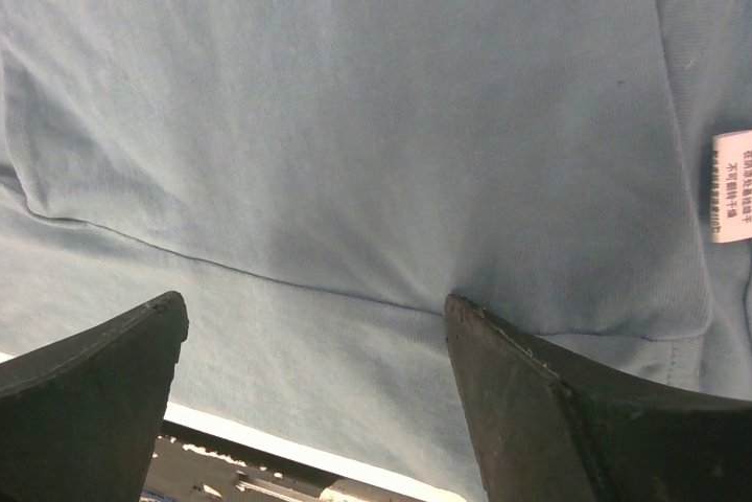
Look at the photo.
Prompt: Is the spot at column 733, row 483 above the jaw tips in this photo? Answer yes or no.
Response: no

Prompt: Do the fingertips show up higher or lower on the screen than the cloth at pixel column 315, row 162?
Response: lower

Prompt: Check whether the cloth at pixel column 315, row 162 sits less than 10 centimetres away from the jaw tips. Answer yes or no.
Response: yes

